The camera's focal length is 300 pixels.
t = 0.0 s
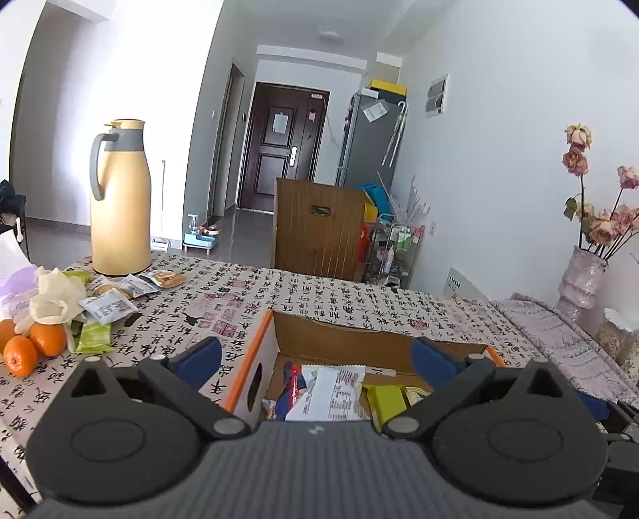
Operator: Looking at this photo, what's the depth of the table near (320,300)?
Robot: 23.5 inches
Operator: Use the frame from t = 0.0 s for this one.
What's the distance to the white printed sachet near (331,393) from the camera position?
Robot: 9.5 inches
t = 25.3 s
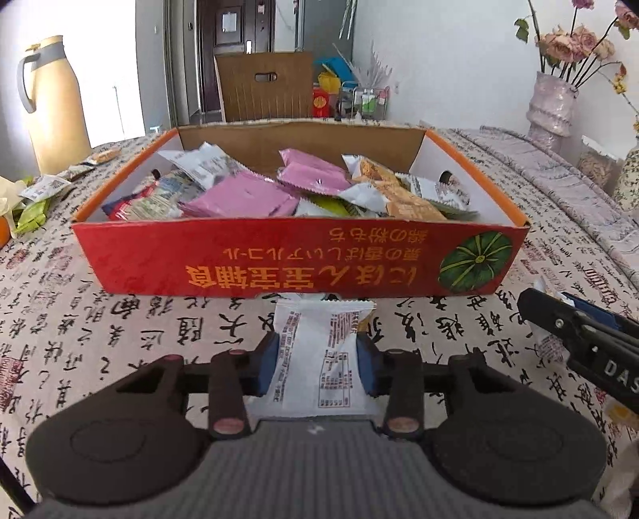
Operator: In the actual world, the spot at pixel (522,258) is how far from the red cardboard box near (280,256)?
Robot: 9.8 inches
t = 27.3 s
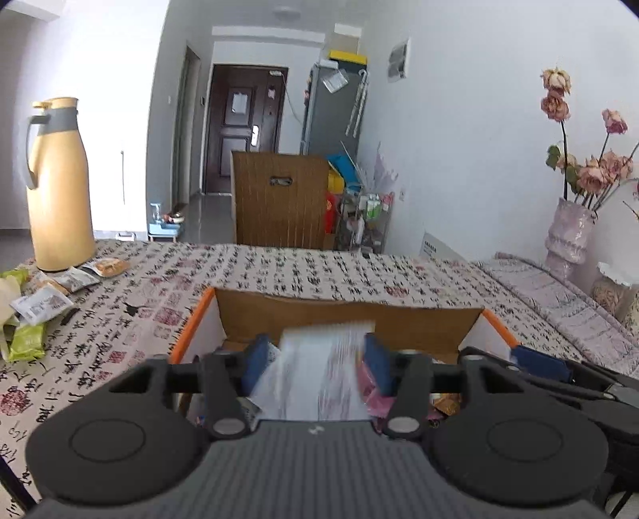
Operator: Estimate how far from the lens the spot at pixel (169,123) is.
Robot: 101.6 inches
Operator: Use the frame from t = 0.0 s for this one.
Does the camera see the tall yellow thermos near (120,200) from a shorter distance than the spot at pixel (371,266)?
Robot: yep
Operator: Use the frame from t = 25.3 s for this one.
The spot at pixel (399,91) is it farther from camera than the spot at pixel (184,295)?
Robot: yep
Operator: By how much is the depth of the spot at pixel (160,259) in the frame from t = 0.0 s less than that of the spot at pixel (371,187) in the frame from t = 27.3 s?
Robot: 71.9 inches
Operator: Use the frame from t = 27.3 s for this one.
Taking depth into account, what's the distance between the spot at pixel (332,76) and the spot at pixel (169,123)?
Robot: 68.6 inches
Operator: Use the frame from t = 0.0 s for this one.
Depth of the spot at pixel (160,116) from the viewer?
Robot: 86.7 inches
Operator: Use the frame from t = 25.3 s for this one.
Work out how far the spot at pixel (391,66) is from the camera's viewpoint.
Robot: 65.6 inches
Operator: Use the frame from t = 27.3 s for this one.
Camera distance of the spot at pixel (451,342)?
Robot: 13.7 inches
